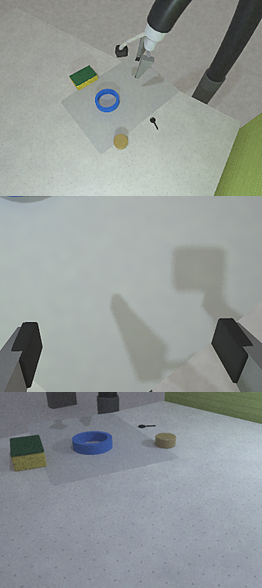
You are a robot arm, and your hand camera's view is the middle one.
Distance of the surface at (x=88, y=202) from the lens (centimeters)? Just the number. 18.8
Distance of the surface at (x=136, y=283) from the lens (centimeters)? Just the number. 21.9
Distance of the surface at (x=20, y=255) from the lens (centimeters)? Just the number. 19.4
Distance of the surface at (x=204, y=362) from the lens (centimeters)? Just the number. 111.0
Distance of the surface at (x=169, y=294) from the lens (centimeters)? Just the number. 22.8
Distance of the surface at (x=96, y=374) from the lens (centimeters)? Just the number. 24.6
